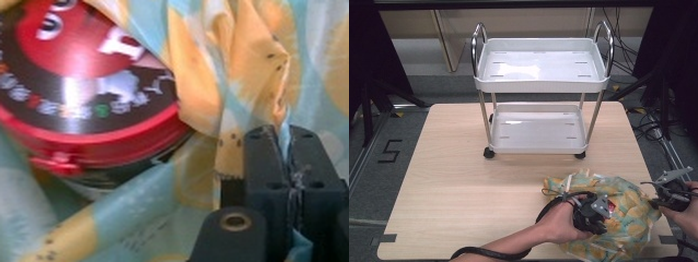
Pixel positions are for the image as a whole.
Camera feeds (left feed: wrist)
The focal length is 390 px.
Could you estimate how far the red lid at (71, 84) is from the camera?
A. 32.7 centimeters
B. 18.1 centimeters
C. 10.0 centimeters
C. 10.0 centimeters
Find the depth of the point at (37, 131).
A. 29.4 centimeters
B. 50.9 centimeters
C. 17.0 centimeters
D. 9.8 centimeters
D. 9.8 centimeters
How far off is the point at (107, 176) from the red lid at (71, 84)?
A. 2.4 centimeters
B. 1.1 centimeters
A. 2.4 centimeters
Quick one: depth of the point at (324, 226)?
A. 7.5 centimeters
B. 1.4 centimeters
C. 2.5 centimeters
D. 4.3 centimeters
A. 7.5 centimeters
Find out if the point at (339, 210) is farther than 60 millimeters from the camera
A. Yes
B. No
A. Yes
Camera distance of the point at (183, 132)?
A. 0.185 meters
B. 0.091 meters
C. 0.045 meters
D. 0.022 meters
B. 0.091 meters
